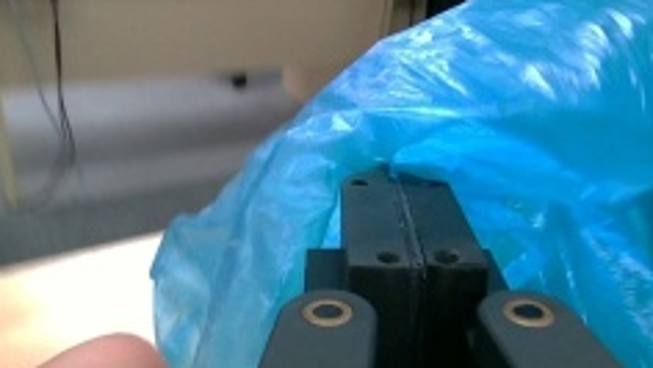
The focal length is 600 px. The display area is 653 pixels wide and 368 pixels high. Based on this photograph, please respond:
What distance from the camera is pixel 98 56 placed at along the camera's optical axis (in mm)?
1573

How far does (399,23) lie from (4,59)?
123.9 centimetres

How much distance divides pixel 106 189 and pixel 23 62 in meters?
0.461

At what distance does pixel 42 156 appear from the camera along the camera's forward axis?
1922 mm

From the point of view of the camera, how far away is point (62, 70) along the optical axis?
5.048ft

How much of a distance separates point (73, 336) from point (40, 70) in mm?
1271

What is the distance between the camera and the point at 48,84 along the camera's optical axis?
1531 millimetres

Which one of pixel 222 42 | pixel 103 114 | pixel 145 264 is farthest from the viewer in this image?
pixel 103 114

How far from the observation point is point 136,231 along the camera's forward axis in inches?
64.98

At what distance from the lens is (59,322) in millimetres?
432

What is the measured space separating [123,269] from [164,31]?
1280 millimetres

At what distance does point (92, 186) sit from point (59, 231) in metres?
0.233

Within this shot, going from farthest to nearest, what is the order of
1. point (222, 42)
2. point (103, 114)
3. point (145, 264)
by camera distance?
1. point (103, 114)
2. point (222, 42)
3. point (145, 264)

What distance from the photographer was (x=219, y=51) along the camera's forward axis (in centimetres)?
176.5

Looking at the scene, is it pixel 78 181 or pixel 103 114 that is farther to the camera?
pixel 103 114

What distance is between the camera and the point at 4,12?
1.404m

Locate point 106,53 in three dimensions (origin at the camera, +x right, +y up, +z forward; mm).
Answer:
(-576, 341, 1580)

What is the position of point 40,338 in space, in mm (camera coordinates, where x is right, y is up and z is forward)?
(-198, -107, 417)

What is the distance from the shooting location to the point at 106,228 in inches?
64.86

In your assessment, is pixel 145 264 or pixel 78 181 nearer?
pixel 145 264

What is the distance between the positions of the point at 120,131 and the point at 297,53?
0.710m

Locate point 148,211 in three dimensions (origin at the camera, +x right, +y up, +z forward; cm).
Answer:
(-51.4, -8.0, 174.1)
